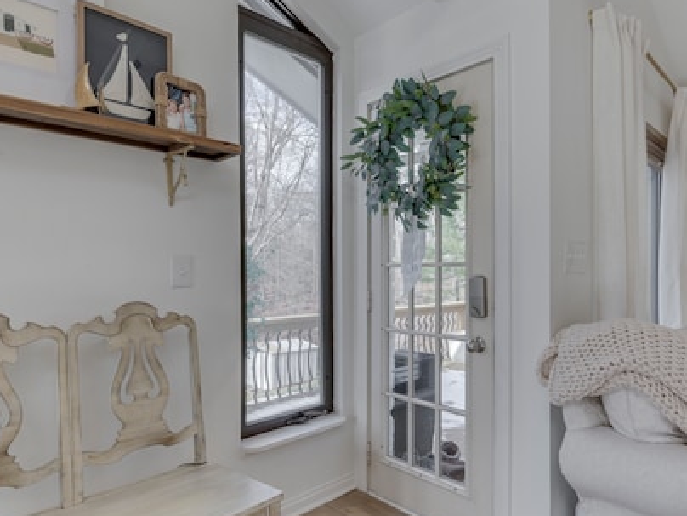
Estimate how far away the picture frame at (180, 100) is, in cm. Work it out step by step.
Edges: (176, 75), (176, 130)
Physical size ≈ 19.2 cm
Apparent size = 130 - 75 = 55 px
Focal length ≈ 480 px
Distance from the camera = focal length × physical size / apparent size = 480 × 19.2 / 55 = 167.6 cm
